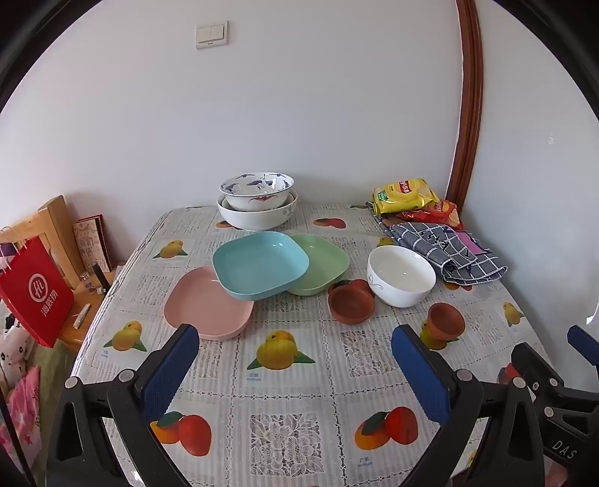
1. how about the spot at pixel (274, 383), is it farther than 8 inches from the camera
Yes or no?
Yes
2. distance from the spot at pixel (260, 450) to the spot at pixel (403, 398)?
7.3 inches
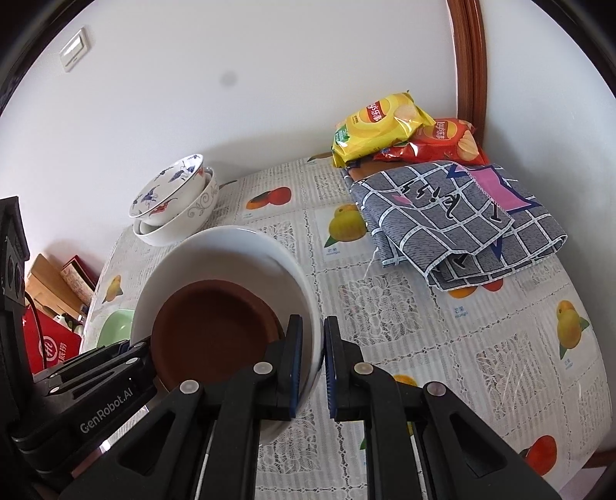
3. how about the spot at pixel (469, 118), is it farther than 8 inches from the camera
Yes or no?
Yes
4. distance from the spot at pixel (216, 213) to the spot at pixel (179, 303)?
13.7 inches
